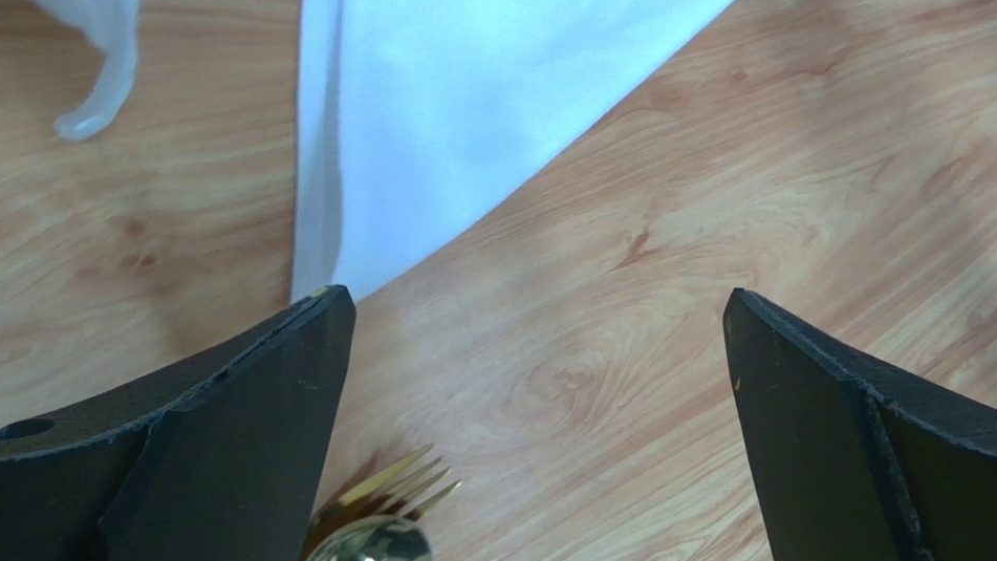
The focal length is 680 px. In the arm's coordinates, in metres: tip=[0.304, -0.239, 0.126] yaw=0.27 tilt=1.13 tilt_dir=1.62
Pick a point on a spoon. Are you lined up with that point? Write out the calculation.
Spoon: pixel (375, 558)
Spot straight below the gripper: (402, 329)
Offset right in the picture ≈ -0.009 m
Offset up in the picture ≈ -0.075 m
Picture right, in the arm's axes = (cos(yaw), sin(yaw)) = (cos(0.27), sin(0.27)) = (0.964, 0.267)
Picture up, in the arm's axes = (-sin(yaw), cos(yaw)) = (-0.267, 0.964)
Move = offset right × picture right + offset up × picture up = -0.009 × (0.964, 0.267) + (-0.075) × (-0.267, 0.964) = (0.011, -0.075) m
Goal = tip + move = (0.304, -0.239) + (0.011, -0.075) = (0.315, -0.314) m
Length of the move = √(0.011² + (-0.075)²) = 0.076 m
Lined up (within 0.02 m)? 0.076 ≥ 0.02, so no
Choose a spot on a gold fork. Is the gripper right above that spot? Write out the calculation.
Gold fork: pixel (385, 495)
Spot straight below the gripper: (402, 329)
Offset right in the picture ≈ -0.003 m
Offset up in the picture ≈ -0.058 m
Picture right, in the arm's axes = (cos(yaw), sin(yaw)) = (cos(0.27), sin(0.27)) = (0.964, 0.267)
Picture up, in the arm's axes = (-sin(yaw), cos(yaw)) = (-0.267, 0.964)
Move = offset right × picture right + offset up × picture up = -0.003 × (0.964, 0.267) + (-0.058) × (-0.267, 0.964) = (0.013, -0.057) m
Goal = tip + move = (0.304, -0.239) + (0.013, -0.057) = (0.317, -0.296) m
Length of the move = √(0.013² + (-0.057)²) = 0.058 m
Lined up (within 0.02 m)? 0.058 ≥ 0.02, so no
